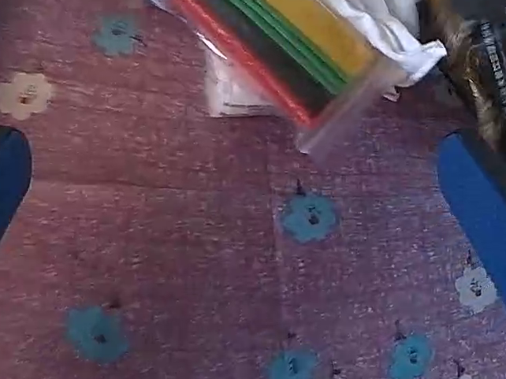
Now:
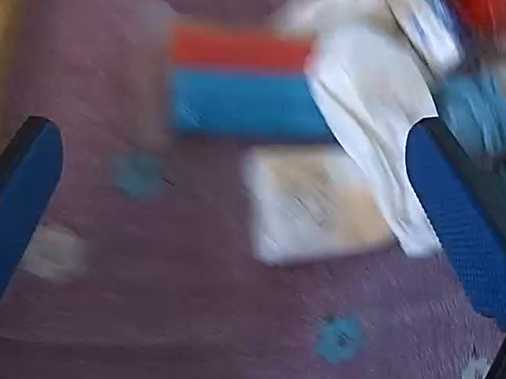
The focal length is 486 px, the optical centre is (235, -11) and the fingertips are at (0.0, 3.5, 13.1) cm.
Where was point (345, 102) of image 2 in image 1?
out of view
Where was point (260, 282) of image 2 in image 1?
[226, 145]
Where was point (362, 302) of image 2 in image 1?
[338, 180]
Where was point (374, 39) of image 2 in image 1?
out of view
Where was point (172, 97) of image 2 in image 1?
out of view
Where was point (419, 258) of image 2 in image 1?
[403, 138]
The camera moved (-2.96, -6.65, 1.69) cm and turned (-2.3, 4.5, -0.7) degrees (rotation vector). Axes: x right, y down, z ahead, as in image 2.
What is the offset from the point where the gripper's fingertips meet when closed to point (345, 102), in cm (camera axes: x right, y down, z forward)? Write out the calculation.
Same point in image 1: out of view, so can't triangulate
Depth by eye: about 20.5 cm
Right of the camera: about 4.8 cm
Down from the camera: about 5.0 cm
From the fingertips = (right, down, depth) - fingertips = (4.8, 5.0, 20.5) - (0.0, 3.5, 13.1) = (4.8, 1.5, 7.4) cm
Would closing now pinch that exact spot? no
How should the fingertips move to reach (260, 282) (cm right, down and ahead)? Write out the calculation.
Same point in image 1: (226, 145)
Lens distortion: too large to triangulate
Depth by eye: about 17.5 cm
Right of the camera: about 1.0 cm
Down from the camera: about 12.2 cm
From the fingertips = (right, down, depth) - fingertips = (1.0, 12.2, 17.5) - (0.0, 3.5, 13.1) = (1.0, 8.7, 4.4) cm
Would closing now pinch that exact spot? no
